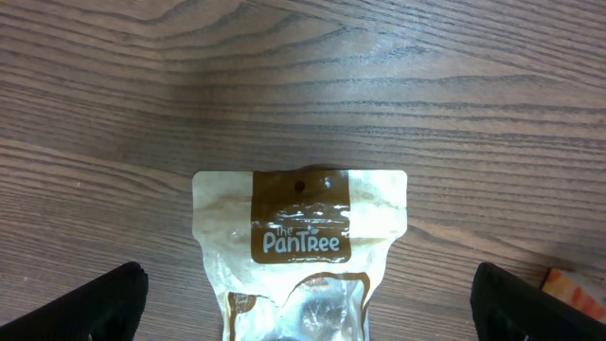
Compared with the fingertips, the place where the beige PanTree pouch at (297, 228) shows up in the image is higher.
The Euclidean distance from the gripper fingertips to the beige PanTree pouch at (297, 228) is 0.120 metres.
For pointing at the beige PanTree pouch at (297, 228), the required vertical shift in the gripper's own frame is down.
